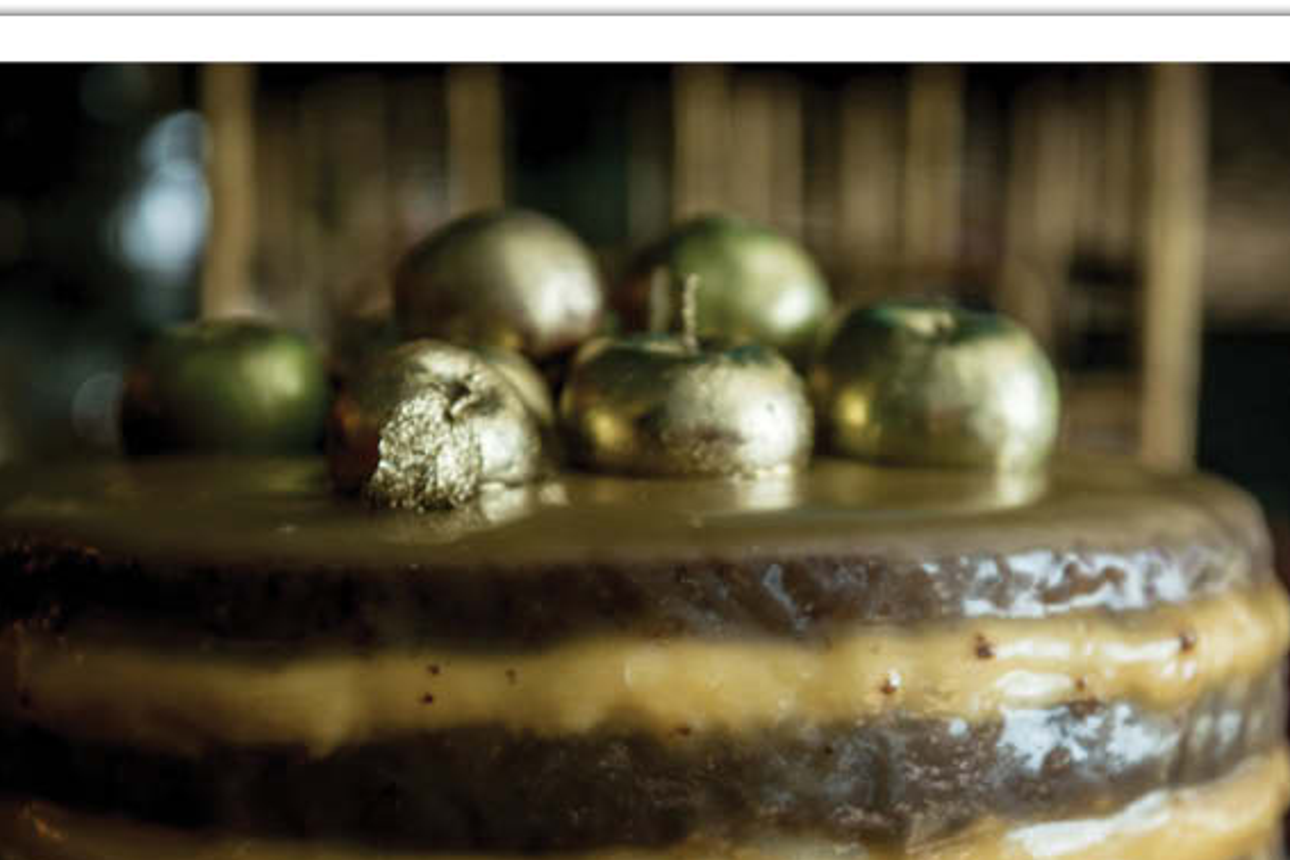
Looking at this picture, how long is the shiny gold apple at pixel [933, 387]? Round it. roughly 4 cm
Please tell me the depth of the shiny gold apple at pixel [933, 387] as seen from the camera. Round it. roughly 61 cm
